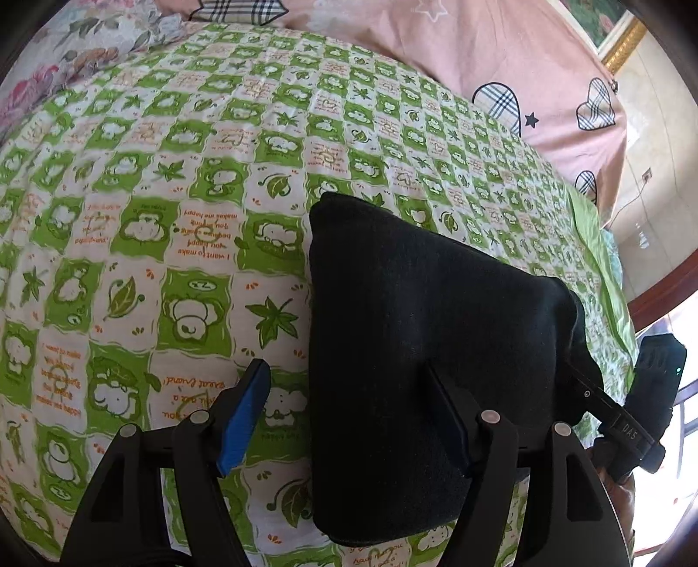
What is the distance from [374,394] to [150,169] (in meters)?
0.198

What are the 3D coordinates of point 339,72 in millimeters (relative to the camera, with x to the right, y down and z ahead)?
(-5, -290, 265)

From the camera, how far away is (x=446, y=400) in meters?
0.085

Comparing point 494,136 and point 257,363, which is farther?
point 494,136

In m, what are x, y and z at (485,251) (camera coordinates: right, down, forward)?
(0.146, -0.043, 0.246)

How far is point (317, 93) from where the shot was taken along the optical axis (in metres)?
0.240

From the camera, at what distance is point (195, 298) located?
0.395ft

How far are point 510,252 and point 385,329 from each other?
261 mm

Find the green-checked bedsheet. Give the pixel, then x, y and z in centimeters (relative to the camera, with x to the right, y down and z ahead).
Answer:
(175, 218), at (-10.1, -4.5, 13.4)

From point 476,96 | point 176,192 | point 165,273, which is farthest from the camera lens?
point 476,96

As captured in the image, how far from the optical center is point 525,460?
57 millimetres

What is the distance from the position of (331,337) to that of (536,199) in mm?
494

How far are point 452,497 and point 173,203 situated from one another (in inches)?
8.78

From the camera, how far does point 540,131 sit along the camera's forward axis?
1.436ft

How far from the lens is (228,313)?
0.125 m

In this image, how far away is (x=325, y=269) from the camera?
0.121 meters

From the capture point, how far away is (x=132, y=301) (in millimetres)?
105

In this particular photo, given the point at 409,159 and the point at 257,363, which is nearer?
the point at 257,363
